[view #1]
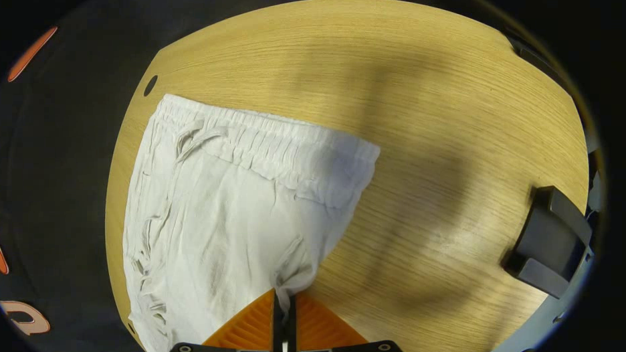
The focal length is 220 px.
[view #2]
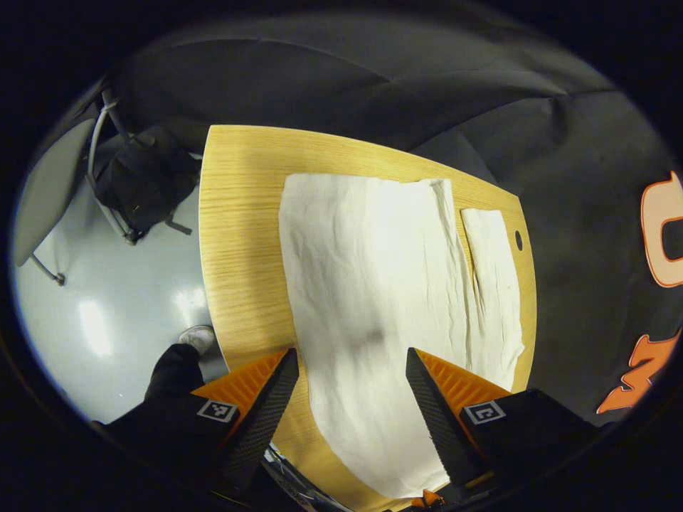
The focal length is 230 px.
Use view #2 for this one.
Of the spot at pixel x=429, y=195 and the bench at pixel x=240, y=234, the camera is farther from the spot at pixel x=429, y=195.
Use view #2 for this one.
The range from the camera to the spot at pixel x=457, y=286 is 25.8cm.
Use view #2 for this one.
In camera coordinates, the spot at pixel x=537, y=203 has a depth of 39.9cm.
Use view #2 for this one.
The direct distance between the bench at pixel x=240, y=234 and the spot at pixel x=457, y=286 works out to 25.1cm.
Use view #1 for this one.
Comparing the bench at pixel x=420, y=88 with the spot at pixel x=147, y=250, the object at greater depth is the spot at pixel x=147, y=250.
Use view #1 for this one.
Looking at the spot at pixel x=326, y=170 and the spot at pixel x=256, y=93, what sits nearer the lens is the spot at pixel x=326, y=170.
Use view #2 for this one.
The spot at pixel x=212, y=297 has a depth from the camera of 14.1cm.
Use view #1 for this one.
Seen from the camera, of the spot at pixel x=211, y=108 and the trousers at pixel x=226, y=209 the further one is the spot at pixel x=211, y=108.
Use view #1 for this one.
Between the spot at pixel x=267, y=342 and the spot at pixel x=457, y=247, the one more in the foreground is the spot at pixel x=267, y=342.
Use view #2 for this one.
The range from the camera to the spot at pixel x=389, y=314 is 20.5cm.
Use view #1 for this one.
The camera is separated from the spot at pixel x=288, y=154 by 13.9cm.
